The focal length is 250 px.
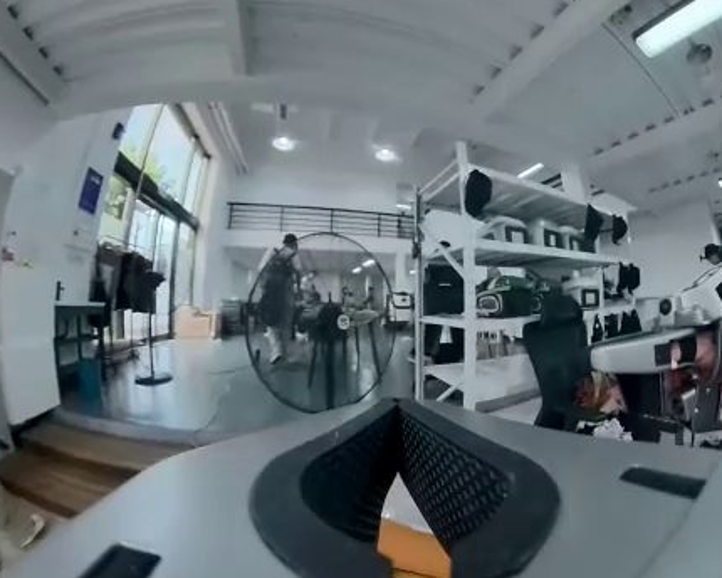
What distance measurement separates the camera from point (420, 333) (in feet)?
5.638

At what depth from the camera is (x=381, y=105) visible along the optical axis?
1.690m

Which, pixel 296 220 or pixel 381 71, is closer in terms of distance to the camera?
pixel 381 71

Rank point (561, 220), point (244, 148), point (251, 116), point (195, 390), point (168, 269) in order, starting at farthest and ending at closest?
point (244, 148), point (251, 116), point (168, 269), point (195, 390), point (561, 220)

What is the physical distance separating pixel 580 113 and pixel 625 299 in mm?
1853

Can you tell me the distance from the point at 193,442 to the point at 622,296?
3.465 metres

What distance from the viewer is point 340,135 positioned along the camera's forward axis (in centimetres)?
605.3

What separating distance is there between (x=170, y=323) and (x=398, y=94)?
5574mm

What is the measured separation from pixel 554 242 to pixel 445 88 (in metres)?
1.570

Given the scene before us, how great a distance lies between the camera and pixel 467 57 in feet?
4.479

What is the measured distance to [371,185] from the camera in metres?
7.300

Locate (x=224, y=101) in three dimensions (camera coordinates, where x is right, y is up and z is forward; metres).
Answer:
(-1.122, 1.435, 1.614)

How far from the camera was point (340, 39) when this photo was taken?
133.0 cm

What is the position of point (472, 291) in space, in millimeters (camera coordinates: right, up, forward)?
(548, -17, 1172)

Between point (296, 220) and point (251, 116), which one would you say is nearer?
point (251, 116)

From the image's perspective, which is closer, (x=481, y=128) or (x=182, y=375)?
(x=481, y=128)

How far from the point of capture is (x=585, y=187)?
6.753ft

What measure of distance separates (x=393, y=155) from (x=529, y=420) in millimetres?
7402

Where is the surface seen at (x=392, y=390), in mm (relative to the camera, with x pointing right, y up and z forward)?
(277, -964, 2307)

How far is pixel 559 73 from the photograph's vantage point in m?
1.224

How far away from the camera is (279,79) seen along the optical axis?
1501mm

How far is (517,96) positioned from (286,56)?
194.0 cm

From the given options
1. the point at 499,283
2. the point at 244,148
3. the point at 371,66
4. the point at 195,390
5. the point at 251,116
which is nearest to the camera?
the point at 499,283
